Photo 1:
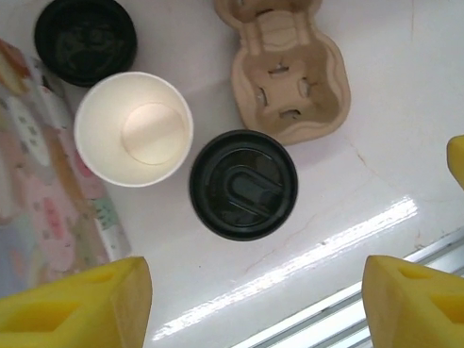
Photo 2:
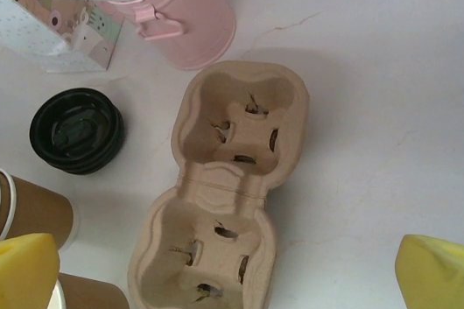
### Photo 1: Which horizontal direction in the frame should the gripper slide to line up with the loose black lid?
left

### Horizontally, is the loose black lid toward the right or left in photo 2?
left

